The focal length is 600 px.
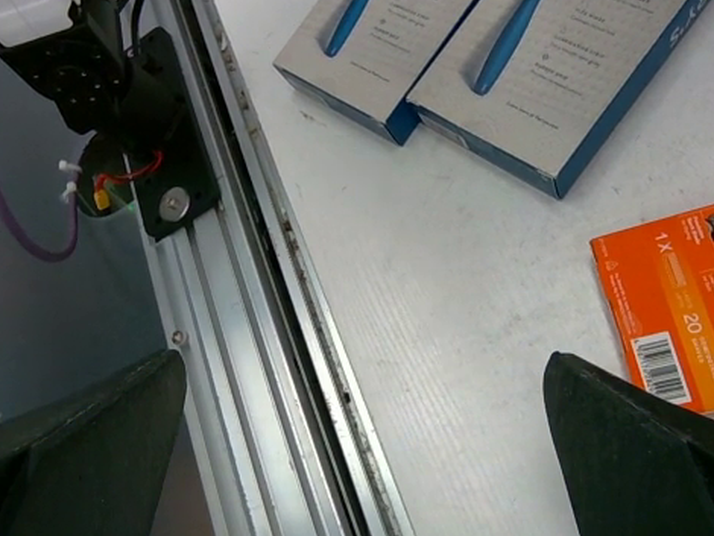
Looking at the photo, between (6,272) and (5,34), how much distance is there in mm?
258

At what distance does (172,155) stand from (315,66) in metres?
0.15

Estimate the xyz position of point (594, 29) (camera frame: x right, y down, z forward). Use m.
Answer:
(0.135, -0.136, 0.338)

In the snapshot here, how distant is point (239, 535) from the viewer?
0.38 meters

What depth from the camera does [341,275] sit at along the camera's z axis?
401 millimetres

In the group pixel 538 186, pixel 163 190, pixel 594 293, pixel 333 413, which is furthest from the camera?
pixel 163 190

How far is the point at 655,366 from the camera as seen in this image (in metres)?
0.29

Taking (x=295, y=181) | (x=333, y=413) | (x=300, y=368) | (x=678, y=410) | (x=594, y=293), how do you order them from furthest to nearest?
(x=295, y=181)
(x=300, y=368)
(x=333, y=413)
(x=594, y=293)
(x=678, y=410)

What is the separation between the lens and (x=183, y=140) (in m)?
0.49

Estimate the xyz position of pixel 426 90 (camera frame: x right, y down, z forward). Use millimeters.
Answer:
(43, -110, 373)

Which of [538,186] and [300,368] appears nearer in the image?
[538,186]

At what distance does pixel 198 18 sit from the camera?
540mm

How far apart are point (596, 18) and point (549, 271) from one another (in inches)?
5.76

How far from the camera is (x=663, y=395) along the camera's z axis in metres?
0.28

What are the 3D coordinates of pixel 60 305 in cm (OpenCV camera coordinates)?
(-24.9, 3.2, 50.2)

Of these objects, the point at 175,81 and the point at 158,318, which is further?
the point at 175,81

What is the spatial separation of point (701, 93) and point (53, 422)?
0.37 meters

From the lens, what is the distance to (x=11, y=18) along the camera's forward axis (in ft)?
1.16

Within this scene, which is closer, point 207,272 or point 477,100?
point 477,100

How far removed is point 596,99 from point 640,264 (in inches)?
3.76

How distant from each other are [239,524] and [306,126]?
281 mm

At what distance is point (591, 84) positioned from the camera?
0.33m

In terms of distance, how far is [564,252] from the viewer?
1.130 ft
